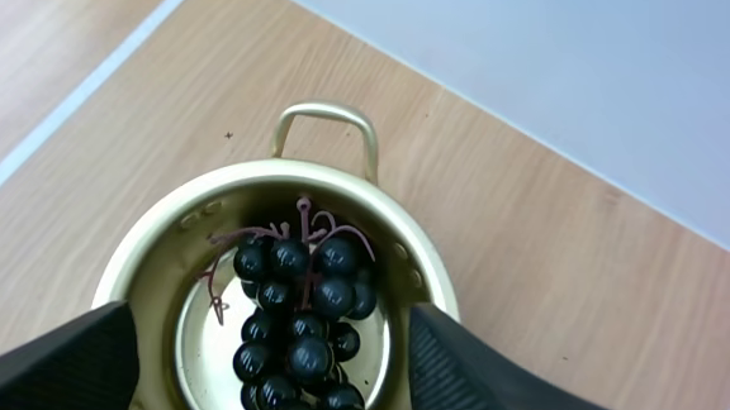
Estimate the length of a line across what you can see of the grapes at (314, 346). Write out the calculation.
Physical size ~ 6.5 cm
Edge pixels: (234, 354), (361, 342)
Size in pixels = sqrt((361 - 234)**2 + (354 - 342)**2) = 128 px
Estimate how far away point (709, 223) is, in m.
0.310
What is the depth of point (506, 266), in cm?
30.3
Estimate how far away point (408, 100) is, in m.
0.343
